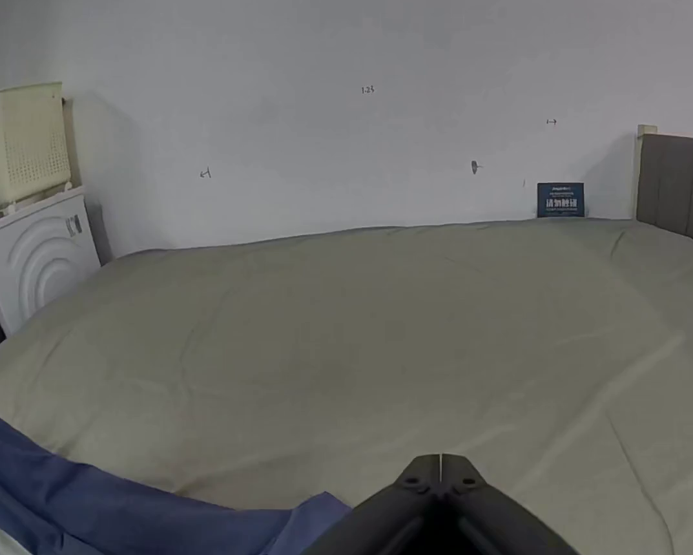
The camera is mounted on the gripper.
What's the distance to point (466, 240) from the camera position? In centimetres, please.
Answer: 95.6 centimetres.
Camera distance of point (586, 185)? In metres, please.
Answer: 1.055 metres.
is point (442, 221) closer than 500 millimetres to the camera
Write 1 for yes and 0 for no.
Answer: 0
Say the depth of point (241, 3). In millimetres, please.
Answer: 1073 millimetres.
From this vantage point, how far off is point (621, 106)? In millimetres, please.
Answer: 918 millimetres.
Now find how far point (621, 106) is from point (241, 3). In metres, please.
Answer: 1.384 metres.
